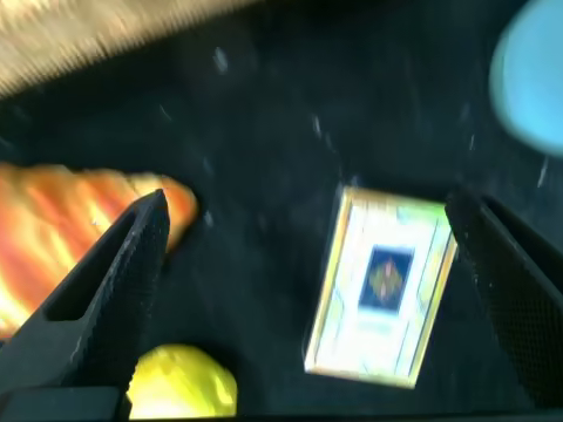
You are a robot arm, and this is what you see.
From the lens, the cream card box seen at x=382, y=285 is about 19.2 cm away.
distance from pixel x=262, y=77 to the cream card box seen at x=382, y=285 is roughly 12.0 cm
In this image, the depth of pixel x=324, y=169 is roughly 19.7 cm.
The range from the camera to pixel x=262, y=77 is 18.7 cm.
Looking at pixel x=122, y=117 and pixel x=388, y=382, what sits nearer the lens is pixel x=122, y=117.
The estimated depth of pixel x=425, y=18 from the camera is 18.5 cm.
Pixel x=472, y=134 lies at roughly 19.7 cm from the camera.
